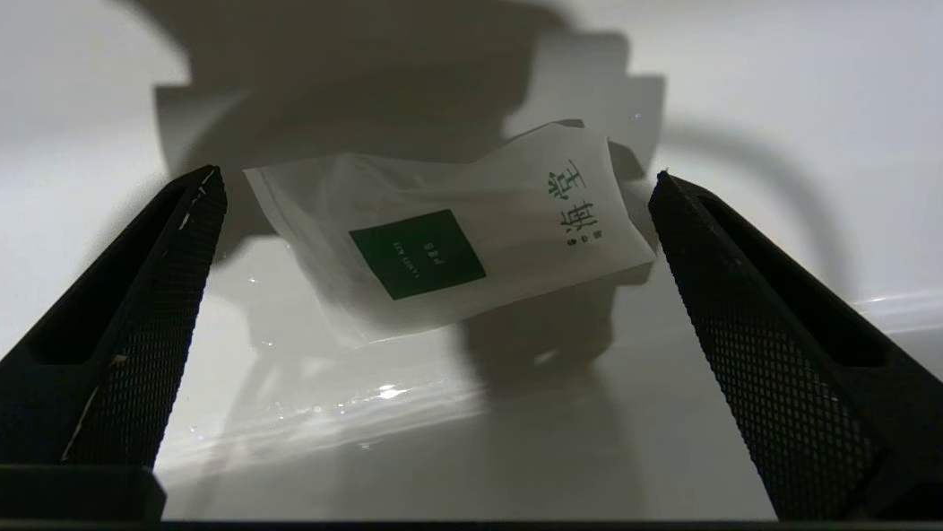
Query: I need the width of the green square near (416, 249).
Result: 0.027 meters
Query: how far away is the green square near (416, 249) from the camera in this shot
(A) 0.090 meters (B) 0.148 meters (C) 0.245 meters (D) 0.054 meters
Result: B
